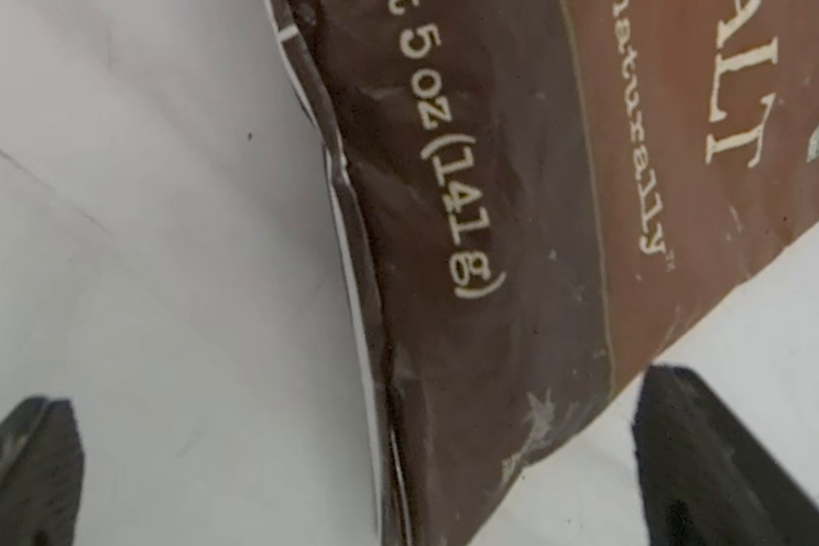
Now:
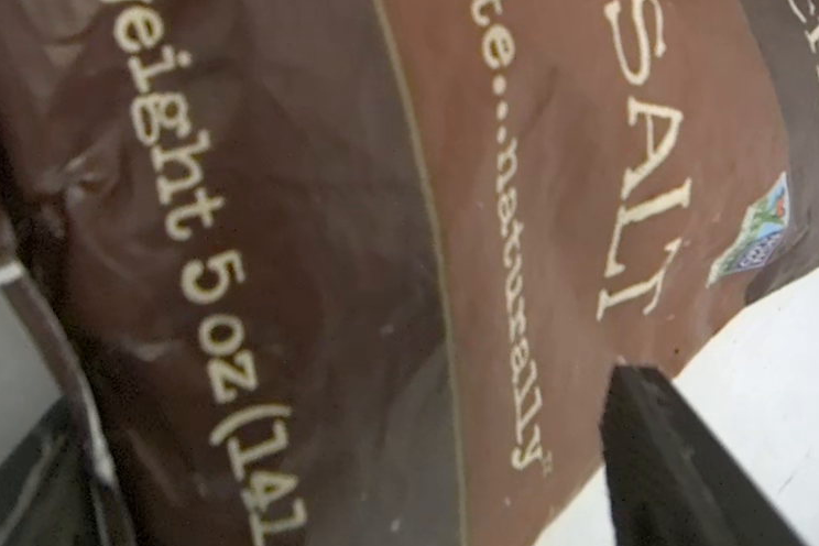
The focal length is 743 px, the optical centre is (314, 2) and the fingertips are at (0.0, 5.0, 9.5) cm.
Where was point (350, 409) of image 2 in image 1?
[516, 147]
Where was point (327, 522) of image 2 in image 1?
[504, 228]
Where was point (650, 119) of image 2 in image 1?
out of view
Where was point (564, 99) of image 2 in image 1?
out of view
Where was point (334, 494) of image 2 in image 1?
[507, 208]
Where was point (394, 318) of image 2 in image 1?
[545, 88]
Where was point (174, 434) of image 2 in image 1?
[395, 158]
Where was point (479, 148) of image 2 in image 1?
out of view
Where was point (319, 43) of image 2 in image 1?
out of view
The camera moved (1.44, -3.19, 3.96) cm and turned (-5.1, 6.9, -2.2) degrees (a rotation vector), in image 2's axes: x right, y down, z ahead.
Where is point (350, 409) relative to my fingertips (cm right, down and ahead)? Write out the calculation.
Match in image 1: (516, 147)
Lens distortion: small
With the camera's turn undone = (516, 147) rotated by (5.1, -6.9, 2.2) degrees = (416, 82)
Shift in y = 82 - 409 = -327 px
Pixels from centre = 82 - 2 = 80 px
Depth = (focal length * move down - pixels from centre * move ahead) / shift = (743 * (-3.19) - 80 * 3.96) / (-327) = (-2370.17 - 316.8) / (-327) = -2686.97 / (-327) = 8.2 cm
Right of the camera: about 0.4 cm
Down from the camera: about 4.2 cm
From the fingertips = (right, down, depth) - fingertips = (0.4, 4.2, 8.2) - (0.0, 5.0, 9.5) = (0.4, -0.8, -1.3) cm
Between the fingers? maybe
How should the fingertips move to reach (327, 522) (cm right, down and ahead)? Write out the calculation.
Match in image 1: (504, 228)
Lens distortion: small
With the camera's turn undone = (504, 228) rotated by (5.1, -6.9, 2.2) degrees = (401, 158)
Shift in y = 158 - 522 = -364 px
Pixels from centre = 158 - 2 = 156 px
Depth = (focal length * move down - pixels from centre * move ahead) / shift = (743 * (-3.19) - 156 * 3.96) / (-364) = (-2370.17 - 617.76) / (-364) = -2987.93 / (-364) = 8.2 cm
Right of the camera: about 0.1 cm
Down from the camera: about 5.4 cm
From the fingertips = (right, down, depth) - fingertips = (0.1, 5.4, 8.2) - (0.0, 5.0, 9.5) = (0.1, 0.4, -1.3) cm
Between the fingers? yes
